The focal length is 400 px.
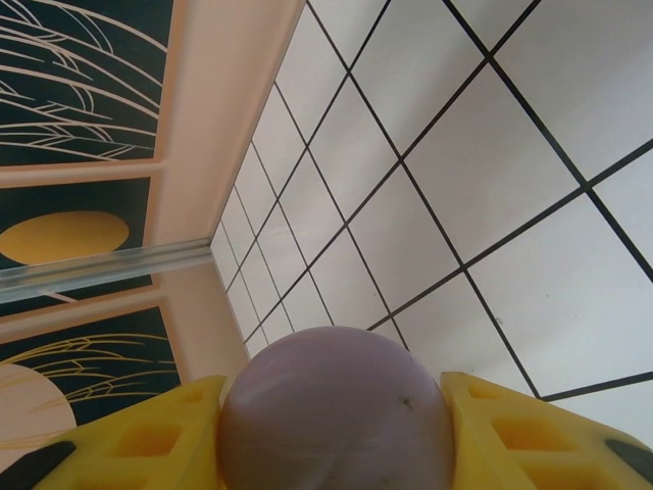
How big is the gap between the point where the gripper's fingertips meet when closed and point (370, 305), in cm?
30.7

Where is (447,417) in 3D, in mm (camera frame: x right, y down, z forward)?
(24, 33, 79)

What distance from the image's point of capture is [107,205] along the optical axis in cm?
60.8

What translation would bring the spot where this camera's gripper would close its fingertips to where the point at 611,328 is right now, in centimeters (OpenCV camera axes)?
(15.5, 0.9, 12.7)

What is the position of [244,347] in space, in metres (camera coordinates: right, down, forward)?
(-0.148, 0.177, 0.727)

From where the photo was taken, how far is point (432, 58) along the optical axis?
0.285 meters

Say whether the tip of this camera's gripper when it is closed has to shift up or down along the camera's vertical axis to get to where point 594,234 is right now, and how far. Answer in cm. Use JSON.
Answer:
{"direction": "up", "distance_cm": 4.3}

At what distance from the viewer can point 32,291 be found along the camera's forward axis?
66.9 cm

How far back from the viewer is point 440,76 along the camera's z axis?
0.282 m

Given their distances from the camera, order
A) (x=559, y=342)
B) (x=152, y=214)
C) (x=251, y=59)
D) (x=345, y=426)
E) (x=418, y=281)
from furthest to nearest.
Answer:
1. (x=152, y=214)
2. (x=251, y=59)
3. (x=418, y=281)
4. (x=559, y=342)
5. (x=345, y=426)

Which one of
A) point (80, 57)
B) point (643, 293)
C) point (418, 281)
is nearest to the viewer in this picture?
point (643, 293)

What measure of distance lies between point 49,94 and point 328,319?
14.89 inches

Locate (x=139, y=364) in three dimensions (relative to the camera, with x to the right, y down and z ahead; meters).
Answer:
(-0.325, 0.201, 0.697)

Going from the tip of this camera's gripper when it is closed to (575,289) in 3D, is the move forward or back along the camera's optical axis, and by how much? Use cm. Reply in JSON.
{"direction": "forward", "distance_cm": 13.9}

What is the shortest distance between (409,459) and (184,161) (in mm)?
585

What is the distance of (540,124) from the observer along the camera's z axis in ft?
0.761

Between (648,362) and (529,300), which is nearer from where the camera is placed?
(648,362)

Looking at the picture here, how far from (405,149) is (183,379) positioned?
59.3 centimetres

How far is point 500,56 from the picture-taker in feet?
0.800

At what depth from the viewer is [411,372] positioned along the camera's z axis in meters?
0.083

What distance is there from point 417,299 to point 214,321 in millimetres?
543

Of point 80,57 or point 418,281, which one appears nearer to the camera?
point 418,281

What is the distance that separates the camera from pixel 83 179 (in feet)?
1.765

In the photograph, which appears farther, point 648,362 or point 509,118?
point 509,118

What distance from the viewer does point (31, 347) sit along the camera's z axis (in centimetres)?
64.2

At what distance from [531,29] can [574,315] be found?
16.7 cm

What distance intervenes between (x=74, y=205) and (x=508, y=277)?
22.86 inches
